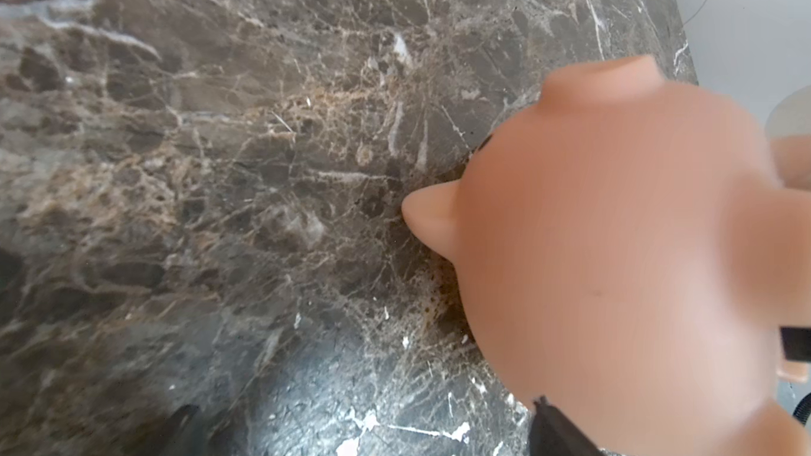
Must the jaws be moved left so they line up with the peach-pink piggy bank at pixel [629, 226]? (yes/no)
no

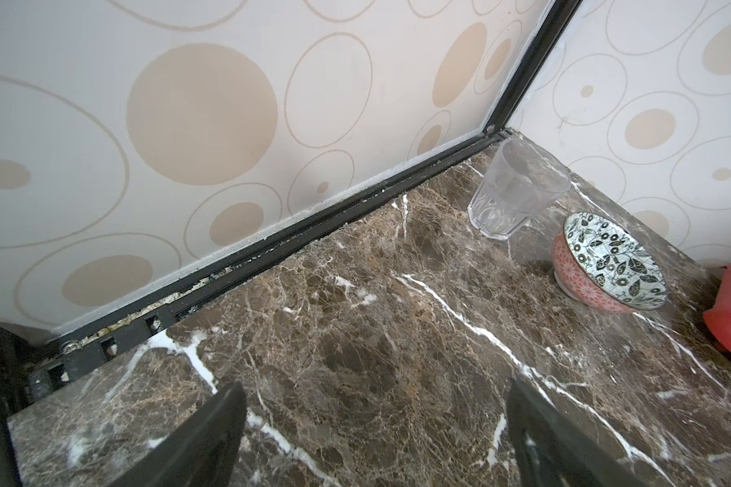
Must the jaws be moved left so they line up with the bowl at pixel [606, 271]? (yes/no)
no

